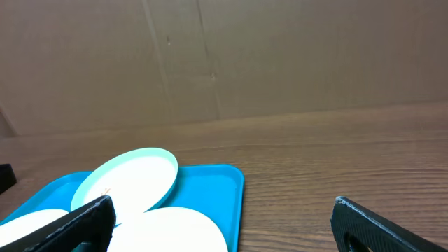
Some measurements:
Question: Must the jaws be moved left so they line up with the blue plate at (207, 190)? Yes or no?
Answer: Yes.

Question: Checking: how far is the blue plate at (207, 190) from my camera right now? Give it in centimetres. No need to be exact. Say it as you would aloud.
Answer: Thirty-nine centimetres.

